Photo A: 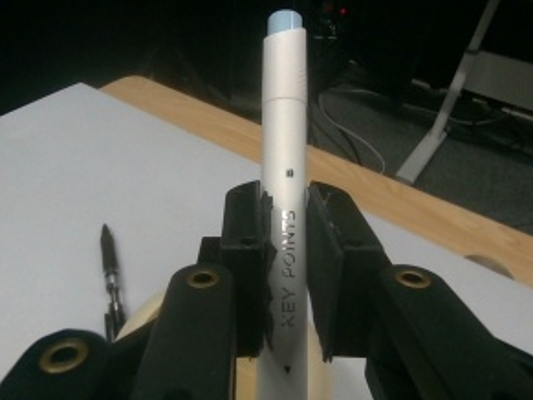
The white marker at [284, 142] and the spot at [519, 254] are 15.9in apart.
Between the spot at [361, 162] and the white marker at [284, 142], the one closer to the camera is the white marker at [284, 142].
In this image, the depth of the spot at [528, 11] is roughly 55.4in.
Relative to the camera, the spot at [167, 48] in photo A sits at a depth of 60.8in.
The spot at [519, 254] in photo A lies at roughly 16.1in from the camera.
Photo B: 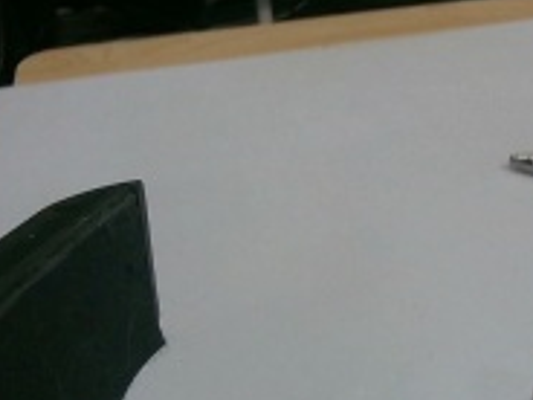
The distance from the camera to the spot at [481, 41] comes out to 16.6in.
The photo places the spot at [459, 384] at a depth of 8.2in.
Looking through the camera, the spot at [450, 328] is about 8.9in away.
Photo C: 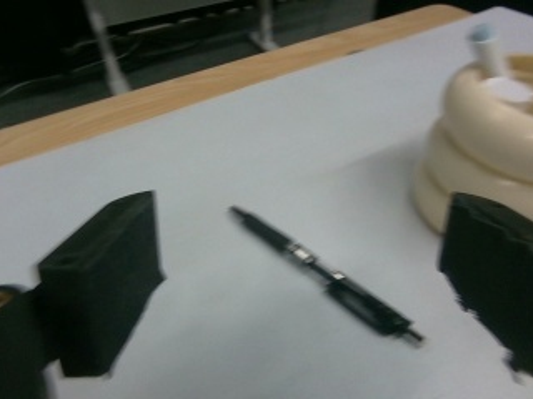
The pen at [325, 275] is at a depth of 8.9in.
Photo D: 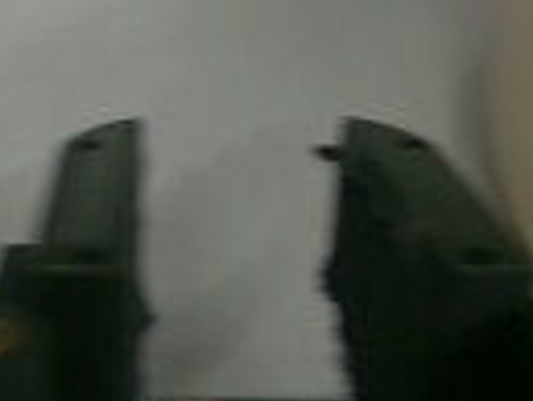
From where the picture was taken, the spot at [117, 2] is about 6.0in away.
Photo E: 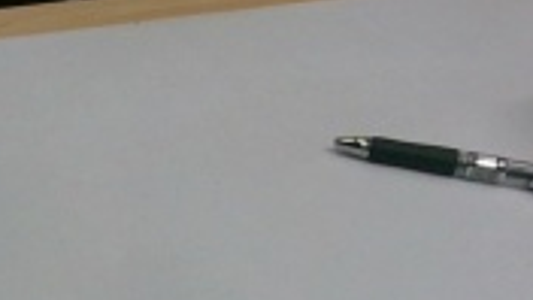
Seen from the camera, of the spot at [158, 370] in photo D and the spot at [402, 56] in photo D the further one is the spot at [402, 56] in photo D.
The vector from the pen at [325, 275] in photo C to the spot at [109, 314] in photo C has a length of 6.7in.
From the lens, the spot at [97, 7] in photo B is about 75.7in away.
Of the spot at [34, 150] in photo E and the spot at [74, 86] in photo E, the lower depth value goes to the spot at [34, 150] in photo E.
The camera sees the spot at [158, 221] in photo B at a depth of 11.6in.
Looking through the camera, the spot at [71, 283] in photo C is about 2.5in away.
